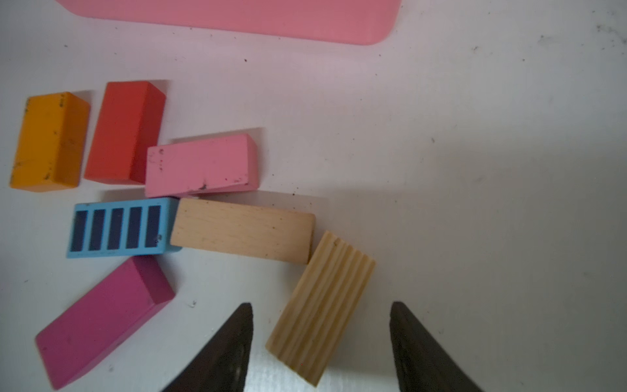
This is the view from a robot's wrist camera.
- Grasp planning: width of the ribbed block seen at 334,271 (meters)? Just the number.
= 0.030
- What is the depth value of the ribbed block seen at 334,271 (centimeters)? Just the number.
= 11.1
